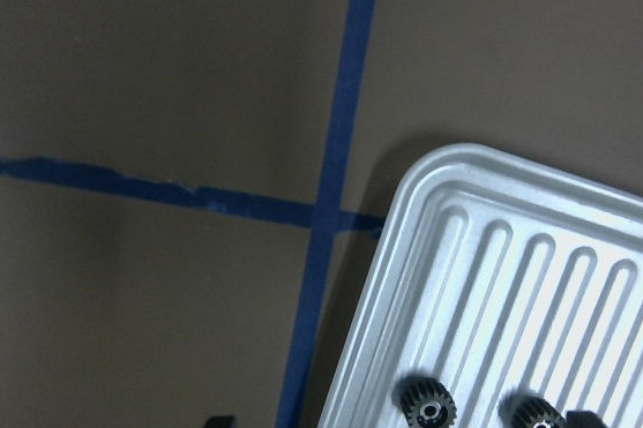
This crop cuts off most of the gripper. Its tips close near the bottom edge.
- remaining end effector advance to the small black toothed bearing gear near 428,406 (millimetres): 71
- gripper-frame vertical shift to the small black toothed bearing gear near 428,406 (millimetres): 26 down
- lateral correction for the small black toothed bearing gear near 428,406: right
